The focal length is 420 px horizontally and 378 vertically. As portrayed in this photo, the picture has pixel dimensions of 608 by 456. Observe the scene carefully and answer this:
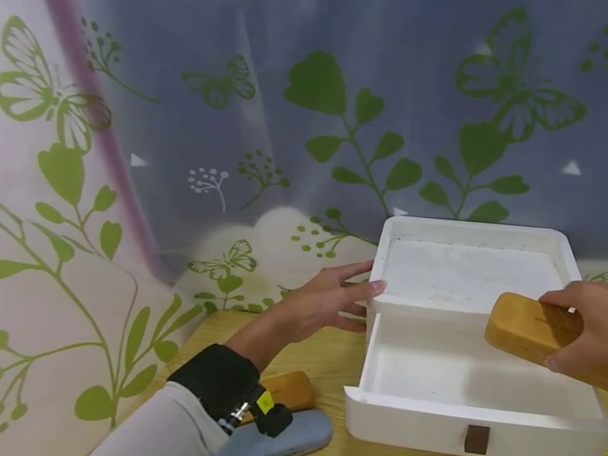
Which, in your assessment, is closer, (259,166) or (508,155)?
(508,155)

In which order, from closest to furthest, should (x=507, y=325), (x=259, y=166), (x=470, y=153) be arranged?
(x=507, y=325)
(x=470, y=153)
(x=259, y=166)

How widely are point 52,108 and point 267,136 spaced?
0.787ft

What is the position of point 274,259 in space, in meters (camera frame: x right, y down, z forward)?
(-0.048, 0.059, 0.748)

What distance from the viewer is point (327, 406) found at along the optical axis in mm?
624

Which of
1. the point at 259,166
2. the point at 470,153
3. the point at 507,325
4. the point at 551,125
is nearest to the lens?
the point at 507,325

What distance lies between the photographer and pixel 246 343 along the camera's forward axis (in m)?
0.420

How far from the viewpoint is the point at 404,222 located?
631 millimetres

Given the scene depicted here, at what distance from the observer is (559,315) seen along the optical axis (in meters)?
0.382

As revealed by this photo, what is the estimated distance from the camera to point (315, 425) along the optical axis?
588mm

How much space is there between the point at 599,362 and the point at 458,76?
380 mm

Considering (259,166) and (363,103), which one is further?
(259,166)

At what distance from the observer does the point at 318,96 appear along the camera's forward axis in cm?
53.2

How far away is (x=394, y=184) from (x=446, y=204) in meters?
0.084

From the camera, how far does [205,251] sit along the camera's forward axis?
2.477 ft

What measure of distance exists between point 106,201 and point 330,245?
0.320m

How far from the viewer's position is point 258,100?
56.3 cm

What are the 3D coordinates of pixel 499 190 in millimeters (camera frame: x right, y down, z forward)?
(275, -60, 554)

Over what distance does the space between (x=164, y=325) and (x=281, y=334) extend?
333mm

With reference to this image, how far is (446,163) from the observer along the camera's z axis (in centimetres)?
55.7

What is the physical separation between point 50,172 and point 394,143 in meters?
0.411

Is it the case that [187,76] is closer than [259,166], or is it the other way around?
[187,76]

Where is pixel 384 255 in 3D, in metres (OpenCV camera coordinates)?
(0.108, 0.041, 0.557)
